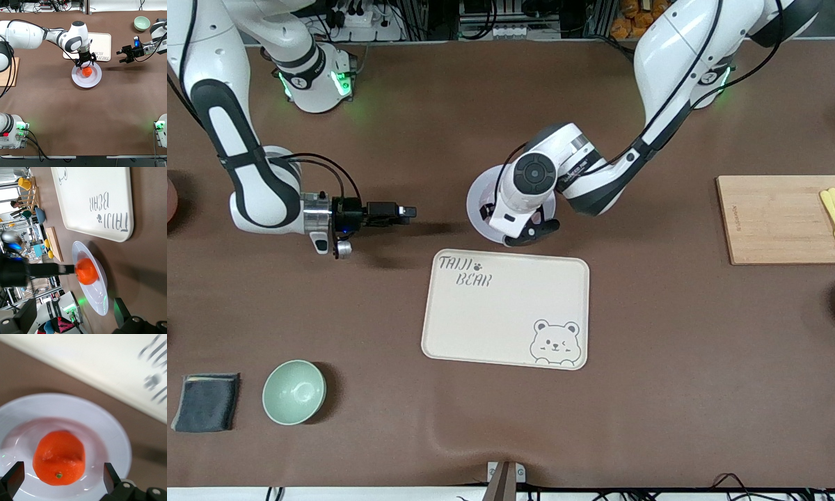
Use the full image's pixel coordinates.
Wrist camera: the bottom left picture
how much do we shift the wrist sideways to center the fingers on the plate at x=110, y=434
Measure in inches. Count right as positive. 2.4
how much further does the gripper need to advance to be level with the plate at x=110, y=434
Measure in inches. 0.8
